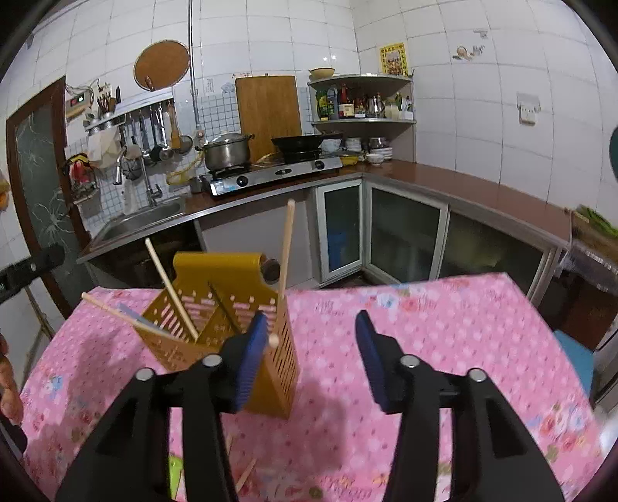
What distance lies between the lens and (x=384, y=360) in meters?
0.08

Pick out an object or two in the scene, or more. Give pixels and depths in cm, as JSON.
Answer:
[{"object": "worktop", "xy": [444, 348], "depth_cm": 27.8}, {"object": "holder", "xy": [216, 309], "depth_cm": 23.3}]

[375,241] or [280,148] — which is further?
[375,241]

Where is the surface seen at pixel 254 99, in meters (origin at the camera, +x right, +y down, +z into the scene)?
(-0.359, -1.007, 1.287)

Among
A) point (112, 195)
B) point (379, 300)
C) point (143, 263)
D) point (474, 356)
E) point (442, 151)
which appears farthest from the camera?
point (442, 151)

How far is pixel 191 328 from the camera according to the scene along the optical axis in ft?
0.82

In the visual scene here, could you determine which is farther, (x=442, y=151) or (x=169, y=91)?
(x=442, y=151)

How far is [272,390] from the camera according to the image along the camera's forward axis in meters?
0.19

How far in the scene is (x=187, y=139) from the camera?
1.18m

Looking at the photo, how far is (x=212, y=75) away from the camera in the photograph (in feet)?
3.58

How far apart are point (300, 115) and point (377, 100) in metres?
0.56

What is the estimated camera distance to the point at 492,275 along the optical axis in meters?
0.39

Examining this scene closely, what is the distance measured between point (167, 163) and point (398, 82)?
162.1 cm

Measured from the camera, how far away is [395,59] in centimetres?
122.2

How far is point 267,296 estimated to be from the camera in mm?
230

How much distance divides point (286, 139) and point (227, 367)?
131.8cm

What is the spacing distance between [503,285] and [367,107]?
146.7cm

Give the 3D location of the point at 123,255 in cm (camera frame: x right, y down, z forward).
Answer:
(-86.1, 0.9, 84.9)
